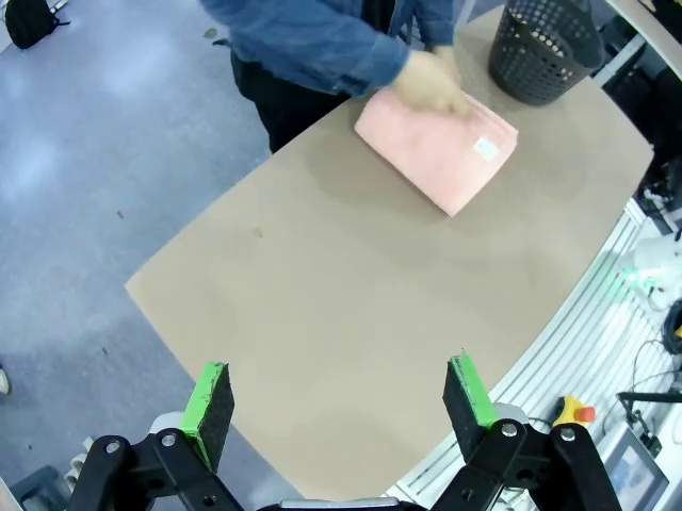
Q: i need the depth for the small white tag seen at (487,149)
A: Roughly 23.0 inches.
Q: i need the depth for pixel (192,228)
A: Roughly 26.8 inches.
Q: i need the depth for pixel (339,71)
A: Roughly 20.9 inches.
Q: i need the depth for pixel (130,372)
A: Roughly 56.9 inches.
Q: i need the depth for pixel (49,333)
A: Roughly 56.6 inches.
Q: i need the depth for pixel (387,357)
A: Roughly 25.7 inches.
